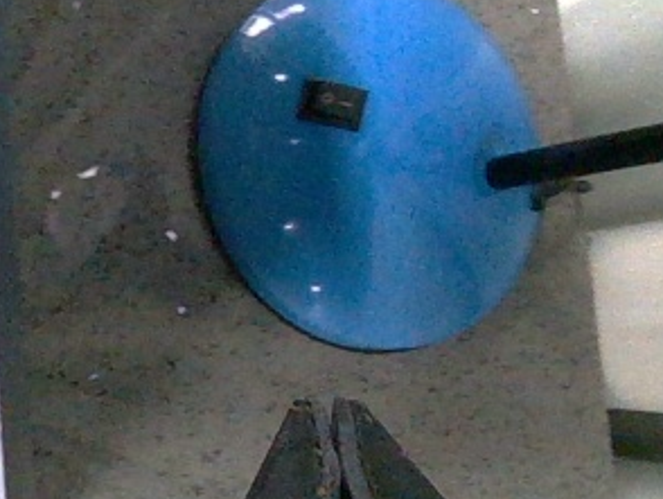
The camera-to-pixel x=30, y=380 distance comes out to 264 mm.
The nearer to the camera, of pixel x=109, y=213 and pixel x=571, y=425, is pixel x=109, y=213.
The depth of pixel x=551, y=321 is 367 mm.
